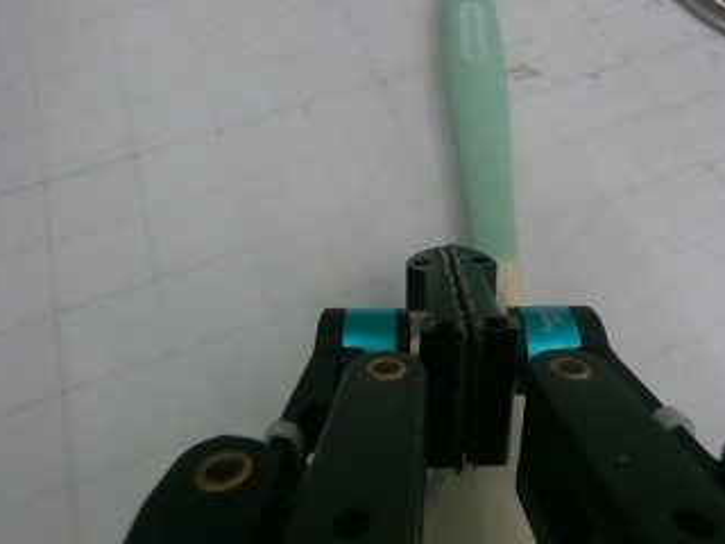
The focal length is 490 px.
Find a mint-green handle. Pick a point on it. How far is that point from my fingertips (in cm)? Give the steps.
Where the fingertips would meet: at (435, 300), depth ≈ 11.2 cm
Mint-green handle: at (474, 66), depth ≈ 14.5 cm
Forward = object depth − fingertip depth = 14.5 − 11.2 = 3.3 cm
Right of the fingertips ≈ 1.4 cm
Down from the fingertips ≈ -6.7 cm
Distance = √(forward² + right² + down²) = √(3.3² + 1.4² + (-6.7)²) = 7.6 cm
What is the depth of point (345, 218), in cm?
12.6
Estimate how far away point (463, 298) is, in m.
0.083
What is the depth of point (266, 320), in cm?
11.5
